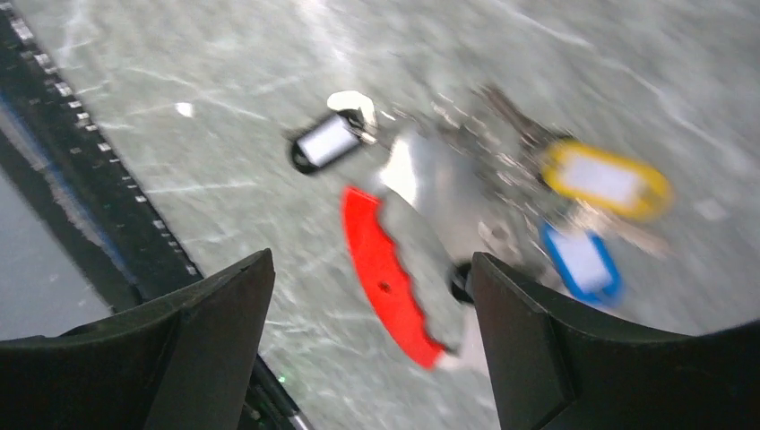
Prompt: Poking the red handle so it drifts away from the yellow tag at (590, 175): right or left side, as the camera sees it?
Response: right

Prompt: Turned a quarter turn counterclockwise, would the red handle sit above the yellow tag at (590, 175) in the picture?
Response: no

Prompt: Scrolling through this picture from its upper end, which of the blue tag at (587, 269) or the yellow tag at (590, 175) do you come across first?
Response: the yellow tag

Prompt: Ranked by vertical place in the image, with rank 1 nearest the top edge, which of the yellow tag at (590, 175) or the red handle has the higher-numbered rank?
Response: the red handle

